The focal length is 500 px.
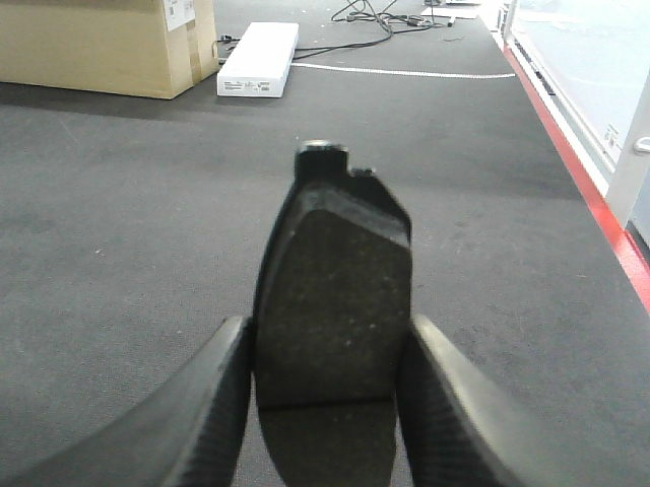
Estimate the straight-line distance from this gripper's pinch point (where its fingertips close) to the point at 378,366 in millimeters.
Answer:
14

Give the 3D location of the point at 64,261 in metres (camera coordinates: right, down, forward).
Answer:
(-0.293, 0.039, 0.572)

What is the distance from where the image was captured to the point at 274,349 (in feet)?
0.388

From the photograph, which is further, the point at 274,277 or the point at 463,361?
the point at 274,277

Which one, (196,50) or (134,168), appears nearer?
(134,168)

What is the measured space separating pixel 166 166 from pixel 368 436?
0.721 m

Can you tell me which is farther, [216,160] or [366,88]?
[366,88]

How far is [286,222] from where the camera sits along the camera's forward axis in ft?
0.373

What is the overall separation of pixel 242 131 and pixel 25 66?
53.6 centimetres

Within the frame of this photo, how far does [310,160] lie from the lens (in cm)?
11.3

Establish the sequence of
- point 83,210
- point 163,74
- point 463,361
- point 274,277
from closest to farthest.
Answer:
point 463,361 < point 274,277 < point 83,210 < point 163,74

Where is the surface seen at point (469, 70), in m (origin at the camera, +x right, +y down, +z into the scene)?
(0.373, -0.401, 1.292)

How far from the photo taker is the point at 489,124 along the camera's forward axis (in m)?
0.976

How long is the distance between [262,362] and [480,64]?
1375 mm

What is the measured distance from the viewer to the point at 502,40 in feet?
5.290

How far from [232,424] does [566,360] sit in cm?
43.8

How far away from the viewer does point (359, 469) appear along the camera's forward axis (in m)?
0.133

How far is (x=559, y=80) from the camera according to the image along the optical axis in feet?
3.566

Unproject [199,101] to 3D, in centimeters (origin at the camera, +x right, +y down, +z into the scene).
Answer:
(-25.8, -26.1, 105.0)

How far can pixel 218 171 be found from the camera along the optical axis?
30.44 inches

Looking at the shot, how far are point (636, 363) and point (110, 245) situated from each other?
56.4 cm

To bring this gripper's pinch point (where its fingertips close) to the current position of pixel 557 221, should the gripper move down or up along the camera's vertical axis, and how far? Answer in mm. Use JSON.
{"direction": "up", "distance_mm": 37}

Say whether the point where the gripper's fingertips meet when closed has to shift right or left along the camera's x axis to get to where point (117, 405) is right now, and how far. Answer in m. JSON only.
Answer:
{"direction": "left", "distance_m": 0.167}

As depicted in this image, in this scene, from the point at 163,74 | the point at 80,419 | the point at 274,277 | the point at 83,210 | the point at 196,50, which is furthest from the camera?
the point at 196,50

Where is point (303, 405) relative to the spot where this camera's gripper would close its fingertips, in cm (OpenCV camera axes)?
(-0.5, 1.5, 0.6)

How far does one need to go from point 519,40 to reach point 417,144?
33.98 inches

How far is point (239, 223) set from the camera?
64.7cm
